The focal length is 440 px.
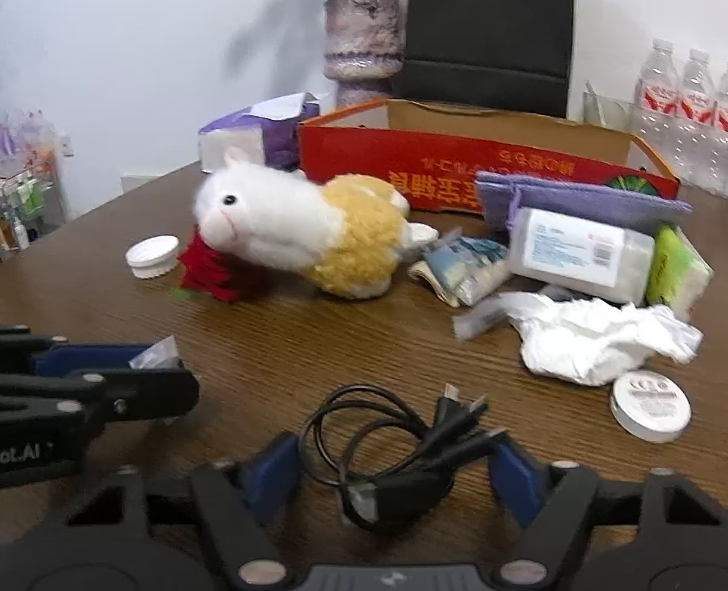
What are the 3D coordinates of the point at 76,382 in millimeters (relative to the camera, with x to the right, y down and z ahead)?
(-88, 24, 112)

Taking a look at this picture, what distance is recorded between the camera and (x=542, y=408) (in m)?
0.18

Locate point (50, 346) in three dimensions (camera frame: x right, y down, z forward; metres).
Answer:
(-0.130, 0.017, 0.149)

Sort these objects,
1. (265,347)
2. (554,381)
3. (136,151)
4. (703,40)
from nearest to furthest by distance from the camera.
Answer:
(554,381) → (265,347) → (703,40) → (136,151)

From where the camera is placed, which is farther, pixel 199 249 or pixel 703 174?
pixel 703 174

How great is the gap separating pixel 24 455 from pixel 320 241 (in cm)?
17.0

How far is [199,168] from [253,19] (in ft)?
1.62

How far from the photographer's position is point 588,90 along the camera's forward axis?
1.968 feet

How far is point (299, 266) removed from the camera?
0.767ft

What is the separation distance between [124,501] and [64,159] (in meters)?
1.82

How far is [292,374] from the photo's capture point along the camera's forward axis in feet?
0.67

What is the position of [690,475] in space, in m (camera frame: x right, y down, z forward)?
(0.136, 0.072, 0.137)

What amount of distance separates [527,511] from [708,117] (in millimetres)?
687

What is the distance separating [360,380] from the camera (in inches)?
7.86

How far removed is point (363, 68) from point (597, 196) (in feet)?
1.71

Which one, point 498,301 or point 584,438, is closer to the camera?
point 584,438

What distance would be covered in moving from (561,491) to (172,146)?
123.5cm

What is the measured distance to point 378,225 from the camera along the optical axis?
23.0 centimetres

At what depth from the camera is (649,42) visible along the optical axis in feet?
1.67

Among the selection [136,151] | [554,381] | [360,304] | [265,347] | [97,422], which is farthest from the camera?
[136,151]

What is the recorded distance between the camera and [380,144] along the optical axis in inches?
13.99

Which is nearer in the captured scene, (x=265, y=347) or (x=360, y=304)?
(x=265, y=347)

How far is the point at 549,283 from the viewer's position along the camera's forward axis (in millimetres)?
245
